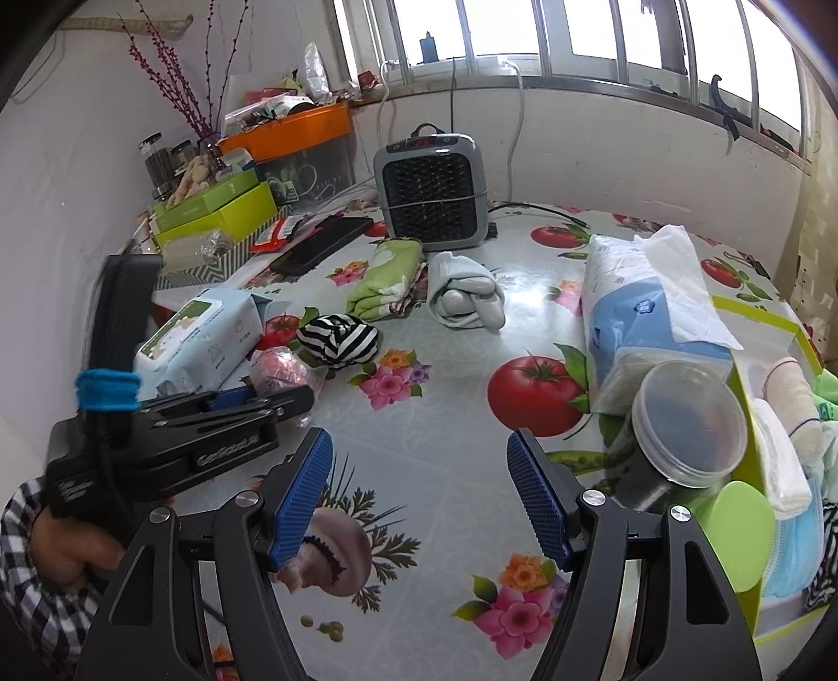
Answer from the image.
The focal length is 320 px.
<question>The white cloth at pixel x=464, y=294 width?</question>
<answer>Best guess: 5.8 cm.</answer>
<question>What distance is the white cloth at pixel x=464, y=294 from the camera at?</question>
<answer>About 23.3 cm from the camera.</answer>
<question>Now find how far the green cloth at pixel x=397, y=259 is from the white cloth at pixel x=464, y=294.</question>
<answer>About 9.0 cm.</answer>
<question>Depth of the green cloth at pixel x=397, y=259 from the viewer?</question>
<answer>Roughly 29.1 cm from the viewpoint.</answer>
